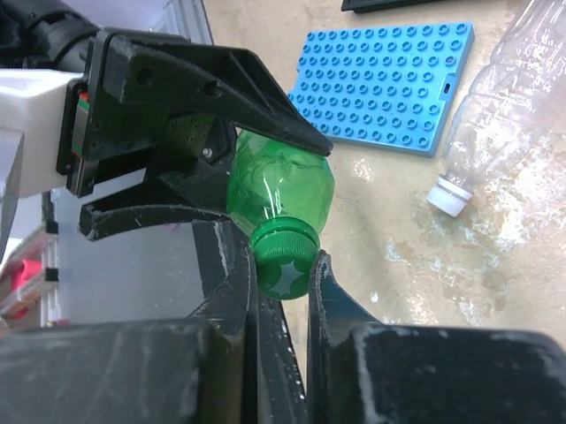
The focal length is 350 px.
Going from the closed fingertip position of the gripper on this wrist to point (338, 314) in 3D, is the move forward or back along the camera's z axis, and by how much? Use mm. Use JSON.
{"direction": "back", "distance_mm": 69}

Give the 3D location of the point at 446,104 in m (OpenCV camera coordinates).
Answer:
(0.144, -0.104, 0.319)

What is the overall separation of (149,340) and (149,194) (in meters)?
0.179

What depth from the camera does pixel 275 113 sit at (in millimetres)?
193

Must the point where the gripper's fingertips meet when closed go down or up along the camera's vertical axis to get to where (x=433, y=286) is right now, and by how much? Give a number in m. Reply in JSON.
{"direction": "down", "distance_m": 0.044}

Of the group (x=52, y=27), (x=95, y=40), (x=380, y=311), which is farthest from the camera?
(x=380, y=311)

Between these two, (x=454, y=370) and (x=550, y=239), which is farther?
(x=550, y=239)

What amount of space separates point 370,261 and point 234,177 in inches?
7.83

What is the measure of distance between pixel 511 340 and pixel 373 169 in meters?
0.344

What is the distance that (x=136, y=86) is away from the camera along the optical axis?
0.137m

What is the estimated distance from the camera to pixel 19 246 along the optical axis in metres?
0.764

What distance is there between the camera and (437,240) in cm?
31.5

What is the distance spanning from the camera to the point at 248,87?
0.632 ft

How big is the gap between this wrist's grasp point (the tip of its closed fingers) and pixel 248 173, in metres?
0.058

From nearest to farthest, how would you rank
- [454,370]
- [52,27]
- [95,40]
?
[454,370], [95,40], [52,27]

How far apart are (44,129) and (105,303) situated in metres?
0.524

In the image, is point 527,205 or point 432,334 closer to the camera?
point 432,334

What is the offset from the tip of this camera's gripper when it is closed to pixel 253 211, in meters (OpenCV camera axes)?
(-0.017, -0.021, 0.028)

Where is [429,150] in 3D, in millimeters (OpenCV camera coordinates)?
(127, -61, 317)

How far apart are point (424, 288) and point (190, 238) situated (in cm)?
32.1

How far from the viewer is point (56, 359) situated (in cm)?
3.2

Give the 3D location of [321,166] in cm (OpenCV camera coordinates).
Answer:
(1.7, -2.8, 19.0)

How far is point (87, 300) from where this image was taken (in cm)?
62.3

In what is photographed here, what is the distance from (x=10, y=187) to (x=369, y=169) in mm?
309

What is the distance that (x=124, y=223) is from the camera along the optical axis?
0.187 meters

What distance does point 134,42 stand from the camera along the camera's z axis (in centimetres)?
13.5

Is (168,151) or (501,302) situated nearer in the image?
(168,151)
